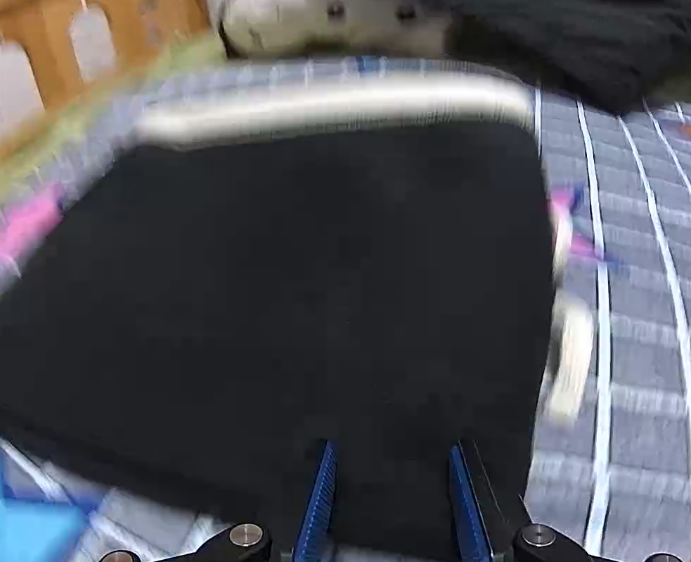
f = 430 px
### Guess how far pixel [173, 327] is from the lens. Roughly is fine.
16 cm

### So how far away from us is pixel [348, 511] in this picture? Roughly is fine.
11 cm

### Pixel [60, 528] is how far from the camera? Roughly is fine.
13 cm

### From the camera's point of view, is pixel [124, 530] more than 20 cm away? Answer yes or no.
no

